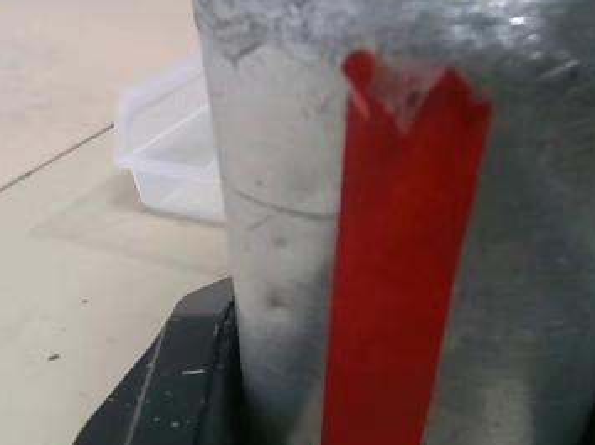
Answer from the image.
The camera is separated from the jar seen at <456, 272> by 6 cm.
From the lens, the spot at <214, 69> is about 6 cm away.
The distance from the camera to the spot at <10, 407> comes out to 18 cm.
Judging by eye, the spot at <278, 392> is 7 cm from the camera.
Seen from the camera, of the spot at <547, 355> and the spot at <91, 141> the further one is the spot at <91, 141>.
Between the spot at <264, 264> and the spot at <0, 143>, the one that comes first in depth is the spot at <264, 264>.
